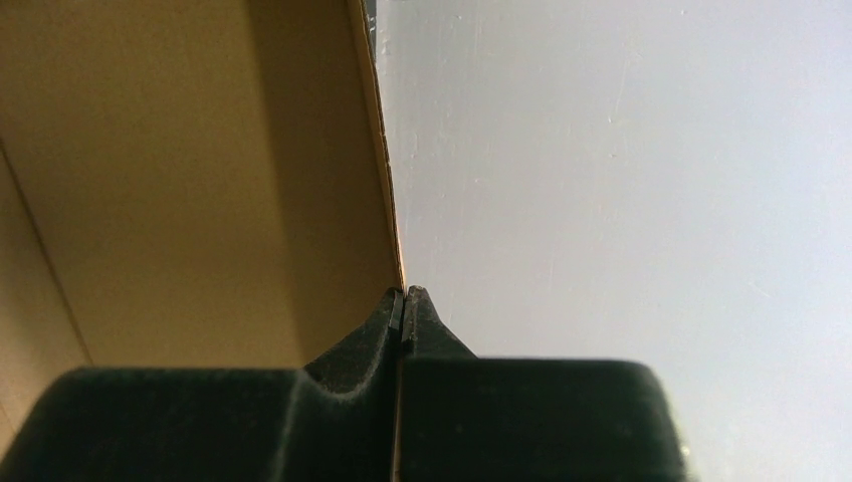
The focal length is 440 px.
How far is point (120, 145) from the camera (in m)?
0.17
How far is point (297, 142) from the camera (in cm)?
16.5
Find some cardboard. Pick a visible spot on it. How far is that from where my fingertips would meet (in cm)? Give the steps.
Where the fingertips would meet: pixel (403, 297), depth ≈ 14.9 cm
Cardboard: pixel (193, 138), depth ≈ 16.7 cm
Forward = object depth − fingertip depth = 16.7 − 14.9 = 1.8 cm
Right of the fingertips ≈ -8.2 cm
Down from the fingertips ≈ -5.9 cm
Distance = √(forward² + right² + down²) = √(1.8² + (-8.2)² + (-5.9)²) = 10.3 cm
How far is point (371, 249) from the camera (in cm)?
16.3
